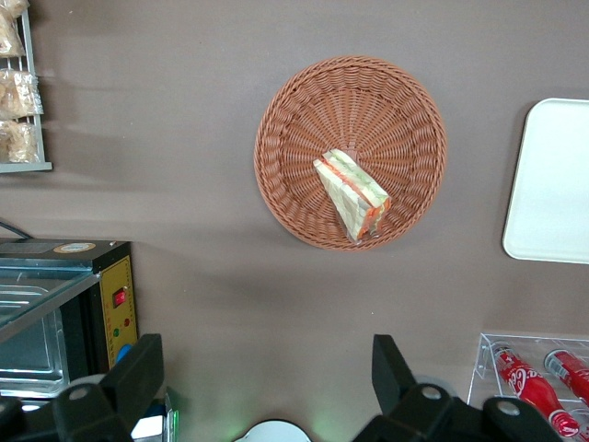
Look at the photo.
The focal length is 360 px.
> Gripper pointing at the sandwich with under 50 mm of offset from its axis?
No.
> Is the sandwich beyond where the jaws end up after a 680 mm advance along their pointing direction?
No.
